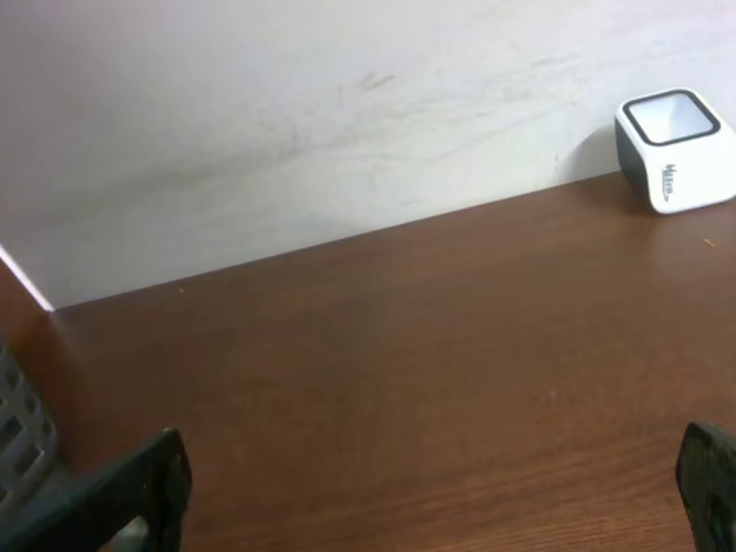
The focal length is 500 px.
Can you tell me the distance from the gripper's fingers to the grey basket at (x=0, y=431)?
Approximately 35.5 cm.
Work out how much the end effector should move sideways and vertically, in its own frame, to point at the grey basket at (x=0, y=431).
Left by 27.5 cm / down by 15.2 cm.
